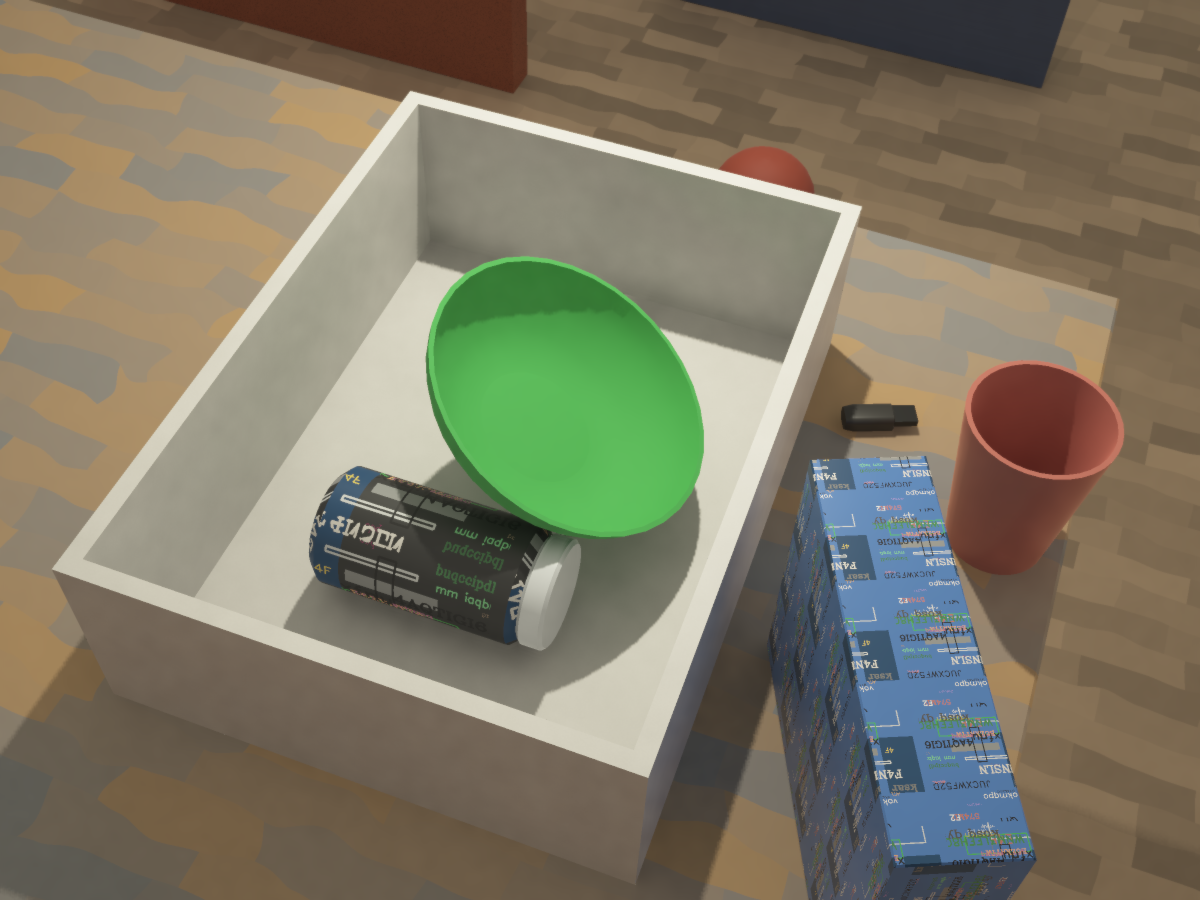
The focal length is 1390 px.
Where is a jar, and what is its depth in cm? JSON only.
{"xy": [444, 558], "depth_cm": 73.3}
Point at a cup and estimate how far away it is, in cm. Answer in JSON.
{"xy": [1034, 436], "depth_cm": 81.1}
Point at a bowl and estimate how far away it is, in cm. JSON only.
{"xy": [563, 399], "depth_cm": 82.4}
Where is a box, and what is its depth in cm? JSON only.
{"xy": [889, 698], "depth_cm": 57.2}
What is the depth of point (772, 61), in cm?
240.6
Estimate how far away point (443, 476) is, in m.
0.848
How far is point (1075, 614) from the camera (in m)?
1.705
